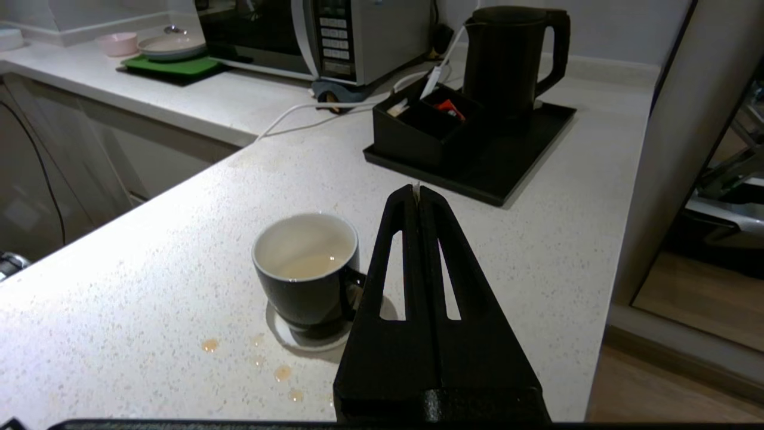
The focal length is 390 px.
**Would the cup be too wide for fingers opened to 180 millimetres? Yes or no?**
no

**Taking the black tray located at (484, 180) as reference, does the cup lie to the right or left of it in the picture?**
left

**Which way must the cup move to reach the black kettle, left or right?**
right

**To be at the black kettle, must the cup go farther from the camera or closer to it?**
farther

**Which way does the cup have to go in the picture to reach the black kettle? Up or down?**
up

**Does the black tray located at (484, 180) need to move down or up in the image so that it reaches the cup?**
down

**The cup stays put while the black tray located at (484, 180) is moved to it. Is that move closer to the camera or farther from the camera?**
closer

